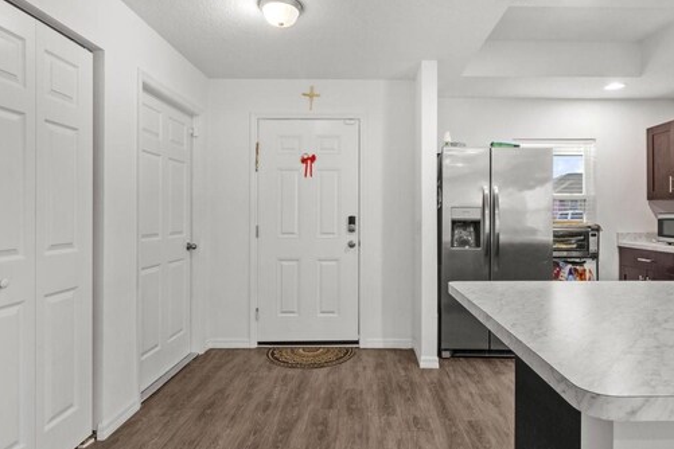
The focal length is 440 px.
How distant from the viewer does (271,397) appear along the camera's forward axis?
284 centimetres

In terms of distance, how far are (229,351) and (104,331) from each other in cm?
158

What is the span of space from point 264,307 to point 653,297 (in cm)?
312

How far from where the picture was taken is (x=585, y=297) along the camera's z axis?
52.3 inches

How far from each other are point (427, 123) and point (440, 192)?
1.95 ft

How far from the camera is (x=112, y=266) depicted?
8.03 feet

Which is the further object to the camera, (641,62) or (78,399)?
(641,62)

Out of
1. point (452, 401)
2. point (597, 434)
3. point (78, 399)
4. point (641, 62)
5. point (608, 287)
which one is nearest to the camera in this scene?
point (597, 434)

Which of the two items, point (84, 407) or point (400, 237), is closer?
point (84, 407)

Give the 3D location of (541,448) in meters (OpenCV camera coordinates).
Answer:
(0.65, 0.71, 1.36)

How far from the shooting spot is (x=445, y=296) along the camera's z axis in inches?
140

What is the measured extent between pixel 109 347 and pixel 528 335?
2.27 meters

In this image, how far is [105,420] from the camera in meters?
2.38

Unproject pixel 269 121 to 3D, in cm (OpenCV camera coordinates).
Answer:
(-59, -92, 392)

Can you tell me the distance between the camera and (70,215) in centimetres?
216

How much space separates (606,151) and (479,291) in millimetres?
3767

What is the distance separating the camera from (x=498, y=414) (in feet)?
8.26

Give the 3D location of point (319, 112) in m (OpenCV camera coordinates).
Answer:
(-0.15, -0.99, 3.86)

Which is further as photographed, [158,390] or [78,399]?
[158,390]

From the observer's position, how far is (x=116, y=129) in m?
2.47

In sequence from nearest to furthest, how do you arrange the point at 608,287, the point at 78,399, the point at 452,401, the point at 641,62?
the point at 608,287, the point at 78,399, the point at 452,401, the point at 641,62

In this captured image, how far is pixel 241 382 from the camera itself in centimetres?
311

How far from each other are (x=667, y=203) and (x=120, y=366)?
5.00 metres
